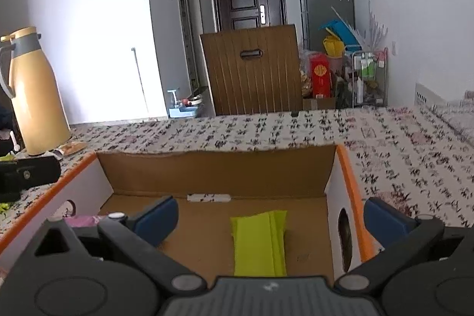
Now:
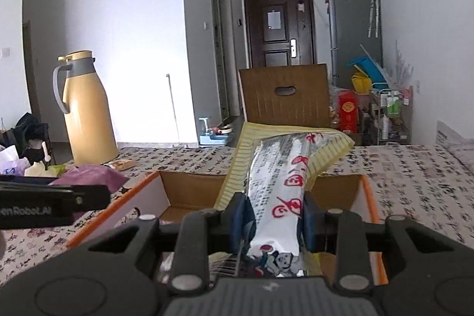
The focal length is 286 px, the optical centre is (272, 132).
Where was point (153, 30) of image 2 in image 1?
[116, 4]
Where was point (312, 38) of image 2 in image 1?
[281, 3]
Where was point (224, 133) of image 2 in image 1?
[194, 104]
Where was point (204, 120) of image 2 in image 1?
[173, 92]
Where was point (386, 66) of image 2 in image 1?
[359, 28]
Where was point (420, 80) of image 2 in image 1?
[396, 41]
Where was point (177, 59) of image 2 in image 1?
[142, 32]
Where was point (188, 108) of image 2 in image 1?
[156, 81]
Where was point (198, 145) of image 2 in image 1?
[165, 119]
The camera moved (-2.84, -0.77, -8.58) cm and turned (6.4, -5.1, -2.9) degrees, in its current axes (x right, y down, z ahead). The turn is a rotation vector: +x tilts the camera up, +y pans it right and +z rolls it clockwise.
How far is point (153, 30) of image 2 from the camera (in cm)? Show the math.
Same point in image 1: (116, 4)
Lens distortion: too large to triangulate
Depth ≈ 267.6 cm
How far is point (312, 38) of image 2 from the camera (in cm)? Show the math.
Same point in image 1: (281, 3)
Lens distortion: too large to triangulate
Depth ≈ 455.3 cm
